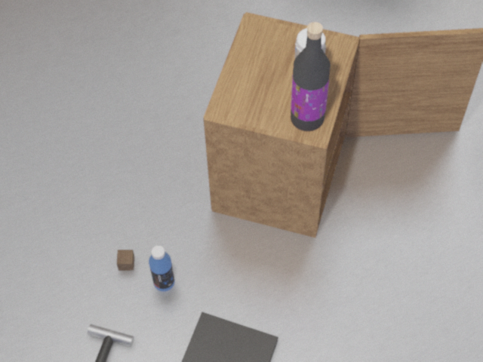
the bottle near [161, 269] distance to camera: 2.2 m.
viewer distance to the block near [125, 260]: 2.3 m.
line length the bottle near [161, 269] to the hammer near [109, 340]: 0.2 m.
